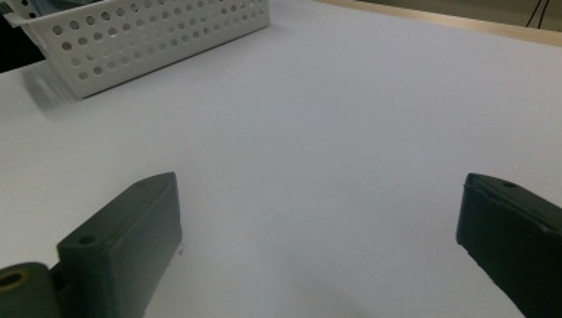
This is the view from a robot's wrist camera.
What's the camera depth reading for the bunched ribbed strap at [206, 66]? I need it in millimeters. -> No bunched ribbed strap in this image
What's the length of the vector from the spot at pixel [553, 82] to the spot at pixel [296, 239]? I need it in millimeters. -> 266 mm
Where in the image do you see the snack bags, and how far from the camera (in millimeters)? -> No snack bags in view
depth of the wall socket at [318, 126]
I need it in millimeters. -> Not visible
